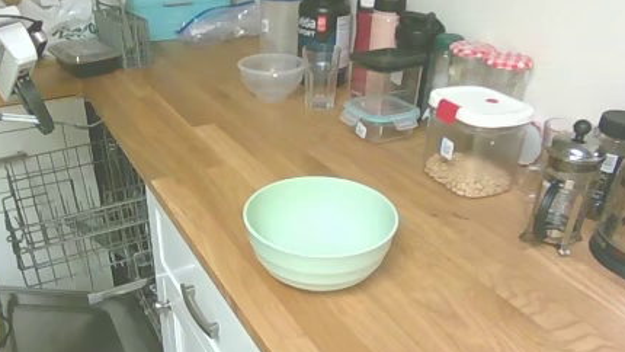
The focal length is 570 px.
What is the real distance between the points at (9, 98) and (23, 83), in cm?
9.7
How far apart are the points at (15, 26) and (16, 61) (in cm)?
6.1
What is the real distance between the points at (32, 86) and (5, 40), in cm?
10.2
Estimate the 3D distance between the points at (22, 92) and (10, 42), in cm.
10.4
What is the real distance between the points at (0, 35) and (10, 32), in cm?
1.7
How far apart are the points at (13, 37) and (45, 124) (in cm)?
15.8
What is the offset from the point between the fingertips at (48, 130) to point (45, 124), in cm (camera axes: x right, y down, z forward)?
-0.1, -0.9, -1.1
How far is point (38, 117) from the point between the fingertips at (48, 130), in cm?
3.0
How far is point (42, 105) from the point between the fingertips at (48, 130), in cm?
4.5
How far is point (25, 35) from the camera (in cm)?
93.9
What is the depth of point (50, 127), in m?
1.017
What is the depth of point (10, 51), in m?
0.922
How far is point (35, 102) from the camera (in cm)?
100.4
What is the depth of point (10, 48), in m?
0.922
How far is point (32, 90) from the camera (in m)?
1.002
